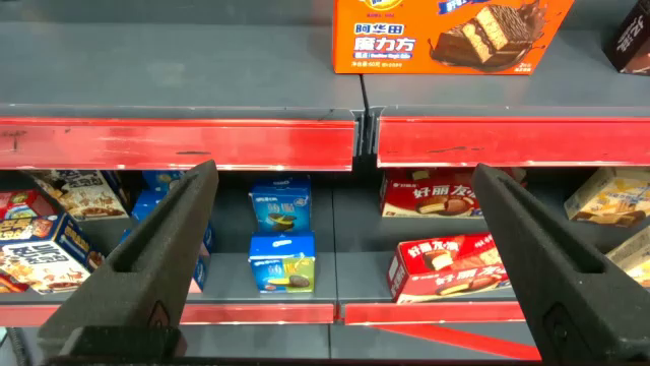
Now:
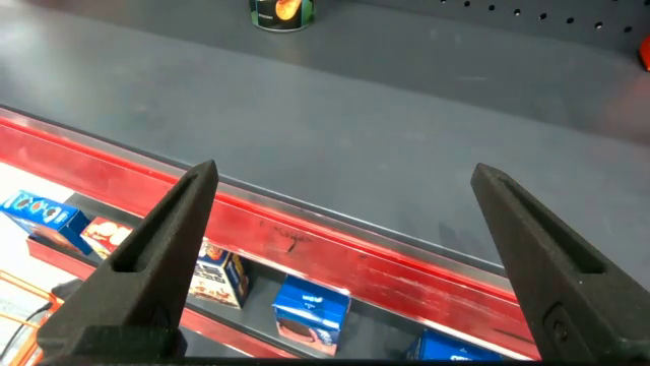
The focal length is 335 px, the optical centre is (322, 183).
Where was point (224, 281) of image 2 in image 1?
[66, 257]
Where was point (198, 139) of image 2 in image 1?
out of view
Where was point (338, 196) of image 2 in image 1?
[45, 95]
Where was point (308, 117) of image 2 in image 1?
[30, 52]
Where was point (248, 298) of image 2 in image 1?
hidden
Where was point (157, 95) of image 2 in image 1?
out of view
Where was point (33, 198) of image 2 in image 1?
out of view
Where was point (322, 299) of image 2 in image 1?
hidden
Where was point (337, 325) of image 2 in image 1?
hidden
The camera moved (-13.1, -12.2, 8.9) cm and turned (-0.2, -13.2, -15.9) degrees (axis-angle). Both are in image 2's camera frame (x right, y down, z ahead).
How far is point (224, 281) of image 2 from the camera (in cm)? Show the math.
Same point in image 1: (66, 257)
Lens distortion: small
With the camera's turn undone = (66, 257) rotated by (0.2, 13.2, 15.9) degrees = (163, 193)
Shift in y = 193 - 281 = -88 px
Pixels from centre = 193 - 183 = 10 px
Depth = (focal length * move down - pixels from centre * move ahead) / shift = (335 * (-12.2) - 10 * 8.9) / (-88) = (-4087 - 89) / (-88) = -4176 / (-88) = 47.5 cm
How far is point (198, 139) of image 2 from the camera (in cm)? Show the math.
Same point in image 1: out of view, so can't triangulate
Estimated depth ~ 23.5 cm
